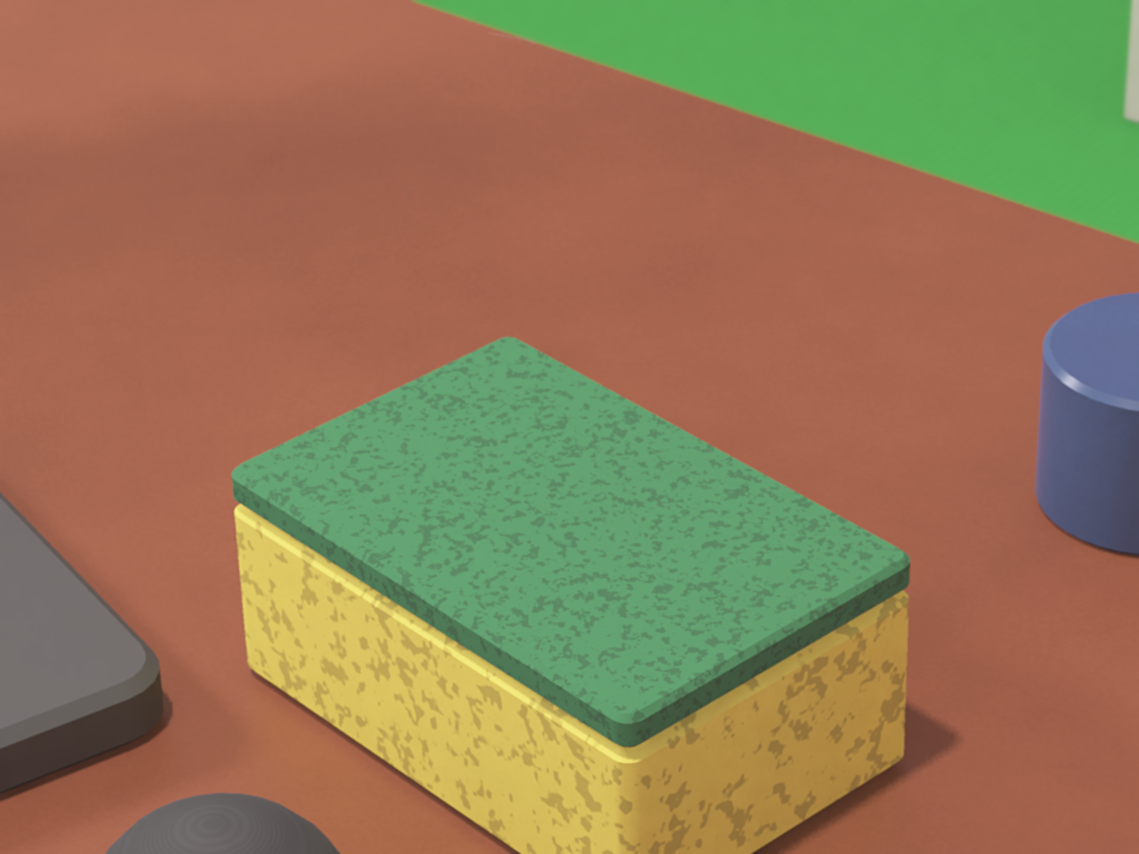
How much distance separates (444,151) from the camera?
0.731 metres

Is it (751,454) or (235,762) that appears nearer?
(235,762)

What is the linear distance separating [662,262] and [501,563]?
16.6cm

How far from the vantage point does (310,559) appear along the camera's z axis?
0.550 metres

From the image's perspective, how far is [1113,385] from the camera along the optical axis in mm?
590

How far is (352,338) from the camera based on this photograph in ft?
2.192

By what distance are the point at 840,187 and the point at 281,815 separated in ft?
0.867

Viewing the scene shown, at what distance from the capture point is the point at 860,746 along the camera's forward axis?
0.543 meters

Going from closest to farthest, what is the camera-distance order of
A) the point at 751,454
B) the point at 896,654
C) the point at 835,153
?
1. the point at 896,654
2. the point at 751,454
3. the point at 835,153

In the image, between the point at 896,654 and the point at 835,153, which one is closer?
the point at 896,654

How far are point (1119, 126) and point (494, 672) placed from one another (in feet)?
7.121

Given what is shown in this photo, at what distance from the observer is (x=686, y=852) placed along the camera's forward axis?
522mm

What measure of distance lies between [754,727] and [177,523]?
0.137m

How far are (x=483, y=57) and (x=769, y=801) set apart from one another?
10.85 inches

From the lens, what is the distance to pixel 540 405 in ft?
1.875

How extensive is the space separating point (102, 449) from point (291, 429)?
34 mm

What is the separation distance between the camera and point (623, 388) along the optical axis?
2.135 feet

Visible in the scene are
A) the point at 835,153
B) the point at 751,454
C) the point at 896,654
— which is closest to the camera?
the point at 896,654

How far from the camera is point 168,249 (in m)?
0.699

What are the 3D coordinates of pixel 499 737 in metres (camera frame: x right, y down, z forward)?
(-0.010, 0.046, 0.527)

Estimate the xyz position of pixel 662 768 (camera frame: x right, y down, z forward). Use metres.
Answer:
(0.013, 0.049, 0.510)

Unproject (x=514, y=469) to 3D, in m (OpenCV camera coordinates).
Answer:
(-0.009, 0.007, 0.556)
